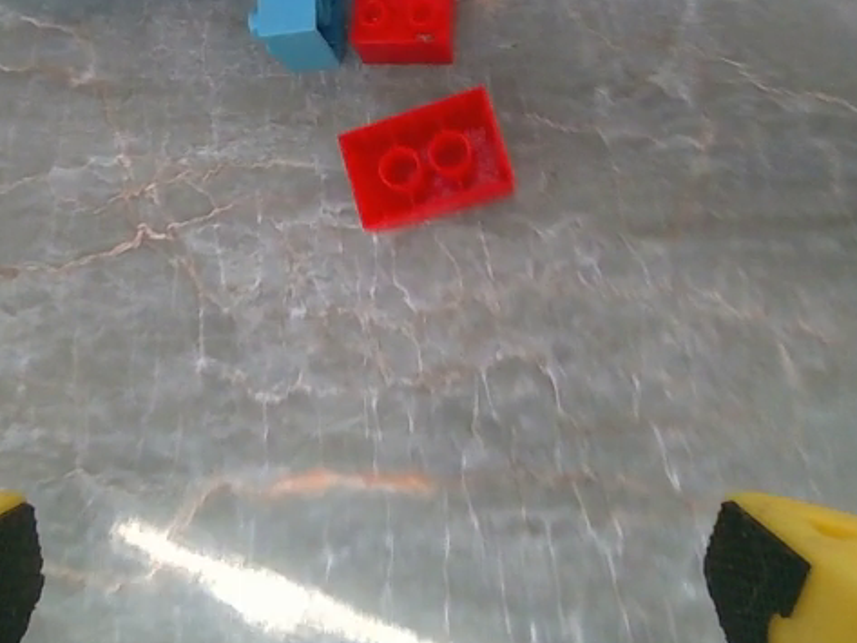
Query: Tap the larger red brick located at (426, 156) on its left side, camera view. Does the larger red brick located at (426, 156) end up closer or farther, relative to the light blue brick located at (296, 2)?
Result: farther
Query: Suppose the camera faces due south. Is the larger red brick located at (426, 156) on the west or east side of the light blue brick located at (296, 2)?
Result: west
